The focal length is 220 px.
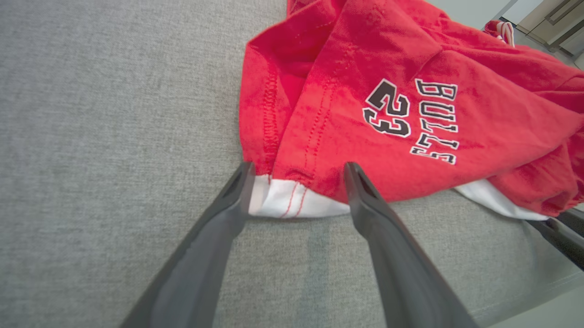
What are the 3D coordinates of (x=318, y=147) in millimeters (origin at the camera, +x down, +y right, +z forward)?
(-4, 13, 110)

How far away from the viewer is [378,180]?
0.115m

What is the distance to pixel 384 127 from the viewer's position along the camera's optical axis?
5.02 inches

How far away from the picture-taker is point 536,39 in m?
2.472

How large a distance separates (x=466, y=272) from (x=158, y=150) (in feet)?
0.654

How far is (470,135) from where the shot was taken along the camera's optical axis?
0.134 metres

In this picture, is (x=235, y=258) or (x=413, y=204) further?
(x=413, y=204)

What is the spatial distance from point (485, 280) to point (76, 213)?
0.789 feet

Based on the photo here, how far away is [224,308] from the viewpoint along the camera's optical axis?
0.303 ft

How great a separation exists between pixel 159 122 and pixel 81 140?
0.031m

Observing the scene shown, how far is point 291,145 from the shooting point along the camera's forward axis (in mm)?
106

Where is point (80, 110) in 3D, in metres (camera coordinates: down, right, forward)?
(-0.020, -0.093, 0.094)

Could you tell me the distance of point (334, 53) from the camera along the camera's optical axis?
120mm

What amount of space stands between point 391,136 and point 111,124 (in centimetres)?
14.0

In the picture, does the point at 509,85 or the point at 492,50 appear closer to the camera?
the point at 509,85

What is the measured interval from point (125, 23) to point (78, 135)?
7.0 centimetres

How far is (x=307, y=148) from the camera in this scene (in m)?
0.107

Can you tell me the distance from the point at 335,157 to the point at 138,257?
0.095m

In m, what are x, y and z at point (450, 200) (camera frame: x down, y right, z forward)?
(0.030, 0.108, 0.150)

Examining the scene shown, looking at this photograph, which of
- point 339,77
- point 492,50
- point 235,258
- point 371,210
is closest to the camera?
point 371,210

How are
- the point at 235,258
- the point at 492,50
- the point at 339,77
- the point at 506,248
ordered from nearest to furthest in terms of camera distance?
the point at 235,258
the point at 339,77
the point at 506,248
the point at 492,50

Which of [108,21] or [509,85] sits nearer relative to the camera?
[108,21]

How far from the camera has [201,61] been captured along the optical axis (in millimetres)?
122
